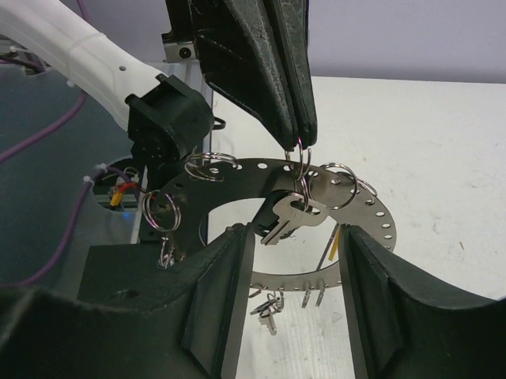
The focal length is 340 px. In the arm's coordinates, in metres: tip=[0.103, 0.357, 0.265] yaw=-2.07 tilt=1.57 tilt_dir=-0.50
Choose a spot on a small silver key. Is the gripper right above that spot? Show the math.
Small silver key: pixel (296, 217)
Going straight down, the gripper lands at: (266, 370)
Offset right in the image: about 0.002 m
Offset up in the image: about 0.013 m
Image right, in the arm's axes = (cos(yaw), sin(yaw)) = (cos(-2.07), sin(-2.07)) = (-0.479, -0.878)
Image up, in the arm's axes = (-sin(yaw), cos(yaw)) = (0.878, -0.479)
Move = offset right * image right + offset up * image up = 0.002 * (-0.479, -0.878) + 0.013 * (0.878, -0.479) = (0.010, -0.008) m
Goal = tip + move = (0.103, 0.357) + (0.010, -0.008) = (0.113, 0.349) m
Length of the move = sqrt(0.010^2 + (-0.008)^2) = 0.013 m
Lined up (within 0.02 m)? 0.013 < 0.02, so yes
